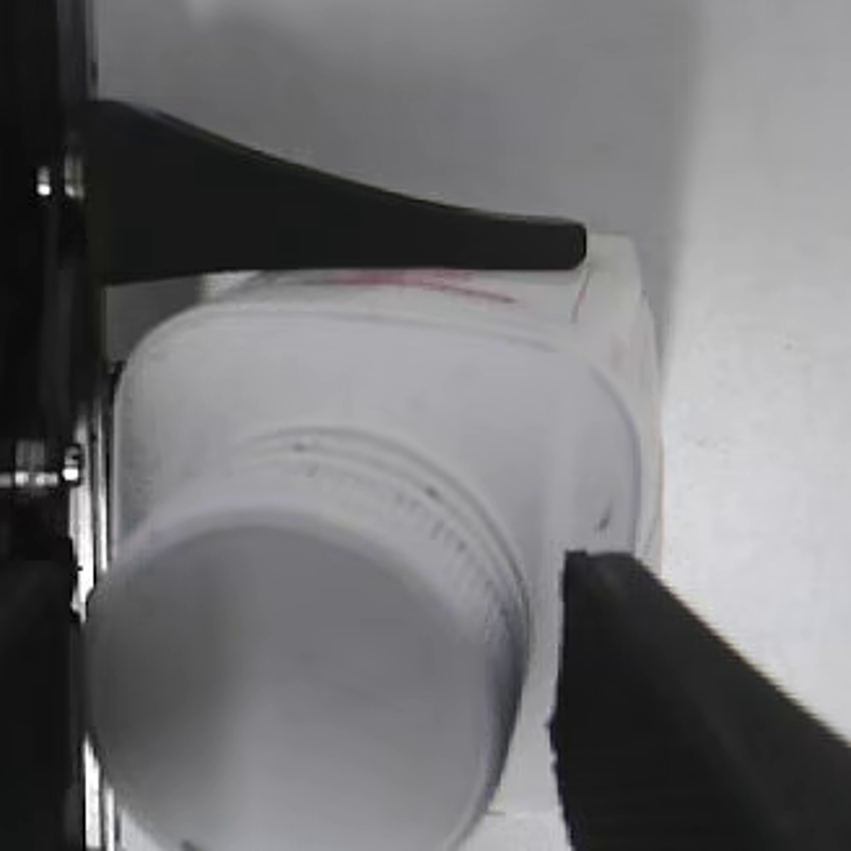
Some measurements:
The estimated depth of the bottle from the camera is 0.12 meters.
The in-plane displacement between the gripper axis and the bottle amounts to 0.00 meters right and 0.02 meters up.
